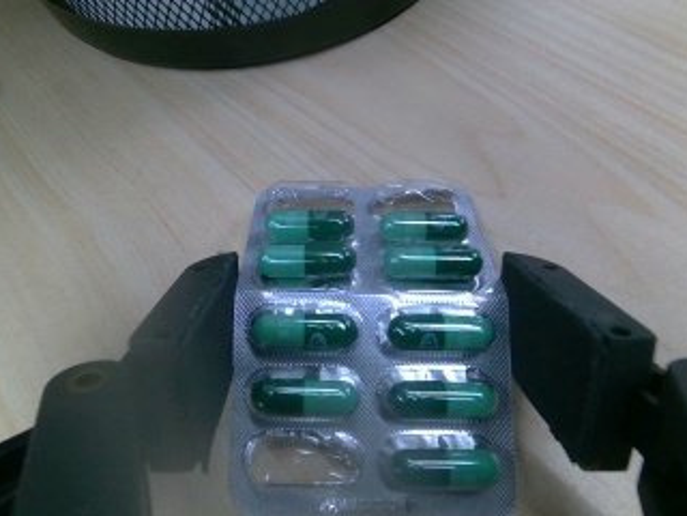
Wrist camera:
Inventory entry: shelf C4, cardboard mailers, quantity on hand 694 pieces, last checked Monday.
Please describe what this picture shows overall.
A silver blister pack of two-tone green capsules sits between two dark gripper fingers, with one of its pockets empty. Below it is a light wooden surface, and part of a black mesh container is visible at the top.
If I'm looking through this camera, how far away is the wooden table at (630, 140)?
About 0.139 m.
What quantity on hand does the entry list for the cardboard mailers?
The entry lists 694 pieces on hand.
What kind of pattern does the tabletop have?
Light wood grain
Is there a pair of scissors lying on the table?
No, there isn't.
